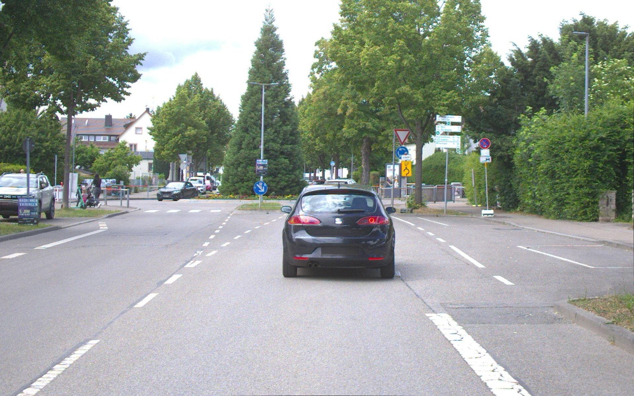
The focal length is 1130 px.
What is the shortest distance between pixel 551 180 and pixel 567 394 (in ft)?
103

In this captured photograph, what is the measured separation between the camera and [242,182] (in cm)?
7195

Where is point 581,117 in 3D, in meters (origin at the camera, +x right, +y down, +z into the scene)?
(8.94, -2.56, 38.00)

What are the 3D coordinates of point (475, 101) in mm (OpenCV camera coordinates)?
(6601, -3786, 46605)

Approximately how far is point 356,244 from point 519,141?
30442 millimetres

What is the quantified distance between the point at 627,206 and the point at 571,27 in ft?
44.6

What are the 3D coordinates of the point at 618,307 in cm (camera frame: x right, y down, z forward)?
(339, 126, 1266)

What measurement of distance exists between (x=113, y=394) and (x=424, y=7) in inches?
1563

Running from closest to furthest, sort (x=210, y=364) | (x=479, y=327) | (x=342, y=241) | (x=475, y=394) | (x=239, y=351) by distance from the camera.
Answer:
(x=475, y=394)
(x=210, y=364)
(x=239, y=351)
(x=479, y=327)
(x=342, y=241)

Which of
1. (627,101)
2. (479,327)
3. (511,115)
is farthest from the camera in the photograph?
(511,115)

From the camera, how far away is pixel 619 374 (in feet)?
29.3

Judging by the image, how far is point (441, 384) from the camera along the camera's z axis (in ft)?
27.9

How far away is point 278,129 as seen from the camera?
2825 inches

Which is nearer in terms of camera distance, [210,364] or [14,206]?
[210,364]

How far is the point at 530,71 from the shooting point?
46.8 meters

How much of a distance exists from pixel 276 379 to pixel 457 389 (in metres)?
1.38

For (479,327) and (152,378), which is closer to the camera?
(152,378)

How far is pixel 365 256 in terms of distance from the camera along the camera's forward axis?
16.1 metres

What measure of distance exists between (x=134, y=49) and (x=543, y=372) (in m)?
39.9

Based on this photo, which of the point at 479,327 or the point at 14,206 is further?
the point at 14,206

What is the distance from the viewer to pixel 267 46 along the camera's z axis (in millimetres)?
73359

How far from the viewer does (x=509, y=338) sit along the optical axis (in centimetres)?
1097

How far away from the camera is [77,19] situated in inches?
1206
